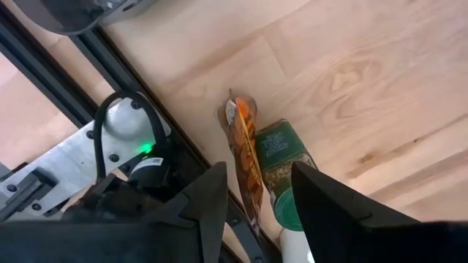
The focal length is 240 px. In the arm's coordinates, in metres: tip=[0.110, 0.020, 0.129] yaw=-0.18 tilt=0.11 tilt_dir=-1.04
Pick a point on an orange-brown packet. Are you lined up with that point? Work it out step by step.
Orange-brown packet: pixel (245, 158)
Going straight down, the gripper lands at: (246, 131)
Offset right in the picture ~ -0.001 m
Offset up in the picture ~ -0.015 m
Picture right, in the arm's axes = (cos(yaw), sin(yaw)) = (cos(-0.18), sin(-0.18)) = (0.984, -0.179)
Picture up, in the arm's axes = (-sin(yaw), cos(yaw)) = (0.179, 0.984)
Move = offset right * picture right + offset up * picture up = -0.001 * (0.984, -0.179) + (-0.015) * (0.179, 0.984) = (-0.004, -0.015) m
Target = tip + move = (0.110, 0.020) + (-0.004, -0.015) = (0.106, 0.005) m
Length of the move = sqrt((-0.004)**2 + (-0.015)**2) = 0.016 m
Lined up (within 0.02 m)? 0.016 < 0.02, so yes
